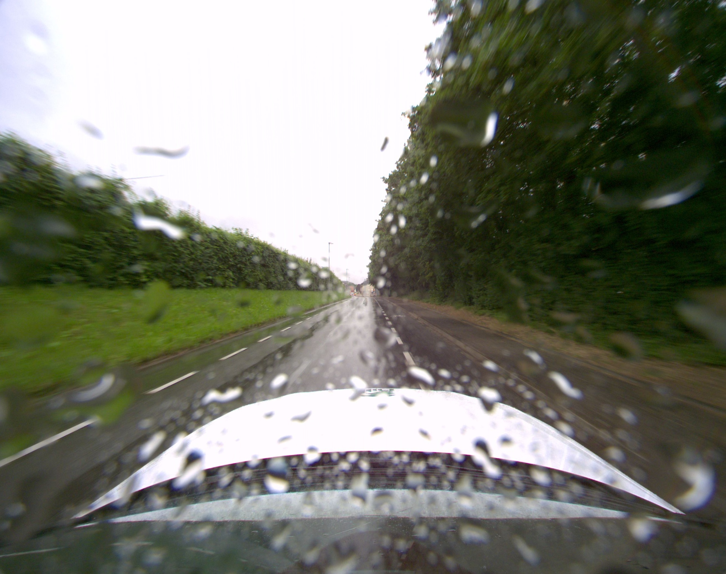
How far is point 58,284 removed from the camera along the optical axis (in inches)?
275

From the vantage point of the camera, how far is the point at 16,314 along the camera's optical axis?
496 centimetres

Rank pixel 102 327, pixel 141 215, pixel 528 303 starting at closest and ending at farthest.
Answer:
1. pixel 102 327
2. pixel 528 303
3. pixel 141 215

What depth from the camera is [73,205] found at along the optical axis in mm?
7287

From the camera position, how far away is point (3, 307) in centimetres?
495

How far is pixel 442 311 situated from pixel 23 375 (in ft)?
47.2

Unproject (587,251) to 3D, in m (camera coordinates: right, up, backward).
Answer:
(4.89, 0.74, -6.06)

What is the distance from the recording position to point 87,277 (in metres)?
7.72

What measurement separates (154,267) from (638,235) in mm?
13359

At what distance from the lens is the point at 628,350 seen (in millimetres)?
4977

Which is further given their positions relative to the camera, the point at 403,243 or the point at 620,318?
the point at 403,243

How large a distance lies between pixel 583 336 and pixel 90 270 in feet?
42.4

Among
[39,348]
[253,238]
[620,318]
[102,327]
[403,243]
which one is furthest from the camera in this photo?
[403,243]

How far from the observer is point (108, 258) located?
27.3ft

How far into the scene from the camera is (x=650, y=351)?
4680 mm

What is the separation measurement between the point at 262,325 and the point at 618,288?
11550 mm

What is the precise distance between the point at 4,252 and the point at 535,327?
1300cm

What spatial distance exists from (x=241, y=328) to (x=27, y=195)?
6090 mm

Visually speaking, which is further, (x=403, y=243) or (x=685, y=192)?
(x=403, y=243)

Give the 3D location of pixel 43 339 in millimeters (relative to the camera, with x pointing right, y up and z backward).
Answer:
(-5902, -967, -4934)

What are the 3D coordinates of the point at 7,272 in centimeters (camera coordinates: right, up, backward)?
(-801, 29, -603)

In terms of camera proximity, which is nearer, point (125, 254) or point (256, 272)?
point (125, 254)

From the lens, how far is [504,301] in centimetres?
996
